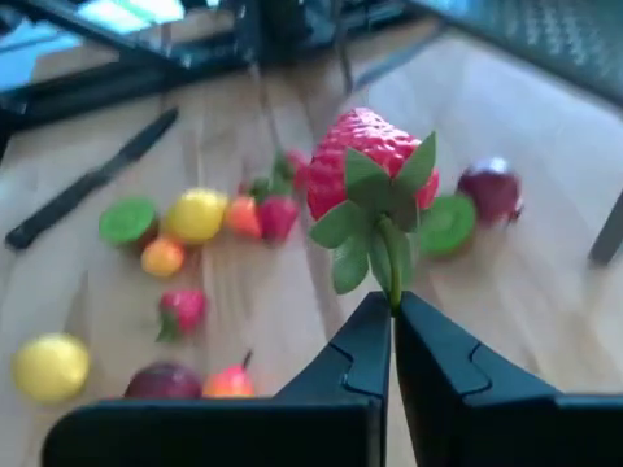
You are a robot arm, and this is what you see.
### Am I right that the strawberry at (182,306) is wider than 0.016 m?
Yep

